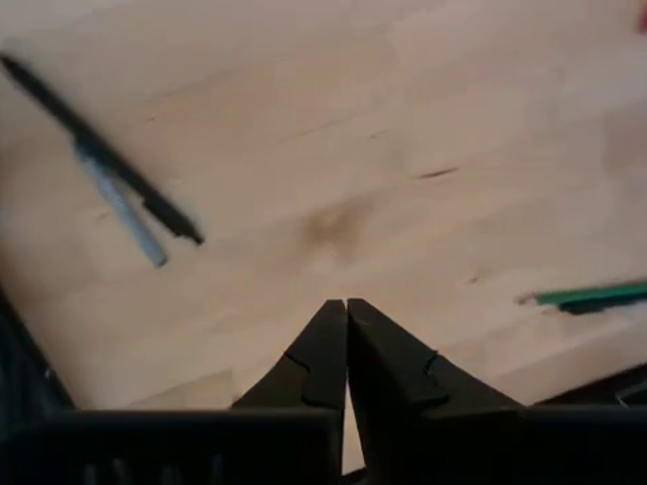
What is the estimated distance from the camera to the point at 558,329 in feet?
1.194

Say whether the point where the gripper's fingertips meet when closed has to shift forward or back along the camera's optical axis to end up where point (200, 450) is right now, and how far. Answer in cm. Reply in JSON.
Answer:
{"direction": "back", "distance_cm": 7.5}

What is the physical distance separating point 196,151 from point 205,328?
0.392 ft

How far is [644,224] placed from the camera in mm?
344

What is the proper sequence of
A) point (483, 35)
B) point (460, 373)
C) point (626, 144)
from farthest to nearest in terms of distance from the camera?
1. point (626, 144)
2. point (483, 35)
3. point (460, 373)

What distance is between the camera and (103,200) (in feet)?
0.825

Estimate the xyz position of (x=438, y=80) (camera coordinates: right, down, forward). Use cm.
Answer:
(7.0, -9.9, 27.1)

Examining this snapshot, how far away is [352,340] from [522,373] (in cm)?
34.1

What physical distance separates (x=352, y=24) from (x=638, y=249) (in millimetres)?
282

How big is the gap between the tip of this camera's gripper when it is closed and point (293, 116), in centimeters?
17.8

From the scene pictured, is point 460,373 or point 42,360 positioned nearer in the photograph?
point 460,373

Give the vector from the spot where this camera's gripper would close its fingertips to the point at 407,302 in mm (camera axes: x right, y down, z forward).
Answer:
(57, 24, 213)

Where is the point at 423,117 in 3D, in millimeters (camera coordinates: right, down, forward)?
(62, -78, 277)

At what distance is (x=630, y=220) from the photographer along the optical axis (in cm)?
33.9

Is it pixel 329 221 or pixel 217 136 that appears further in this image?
pixel 329 221

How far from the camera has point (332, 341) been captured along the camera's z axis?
8.1cm

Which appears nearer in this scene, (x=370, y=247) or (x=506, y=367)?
(x=370, y=247)

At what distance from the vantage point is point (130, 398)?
301 millimetres

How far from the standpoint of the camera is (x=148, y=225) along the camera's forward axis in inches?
10.33

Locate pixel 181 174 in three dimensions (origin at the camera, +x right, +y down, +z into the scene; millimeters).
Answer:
(-85, -41, 256)

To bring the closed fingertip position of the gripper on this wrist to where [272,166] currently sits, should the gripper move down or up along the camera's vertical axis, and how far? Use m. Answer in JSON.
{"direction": "up", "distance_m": 0.067}

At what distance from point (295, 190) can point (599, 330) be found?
0.287 m

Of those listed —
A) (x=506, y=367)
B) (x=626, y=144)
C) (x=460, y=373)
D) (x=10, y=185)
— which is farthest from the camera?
(x=506, y=367)

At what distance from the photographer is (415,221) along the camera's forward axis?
30.1cm

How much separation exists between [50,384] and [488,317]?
0.315 metres

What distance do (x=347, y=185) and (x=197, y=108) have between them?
0.102m

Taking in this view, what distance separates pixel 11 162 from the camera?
9.20 inches
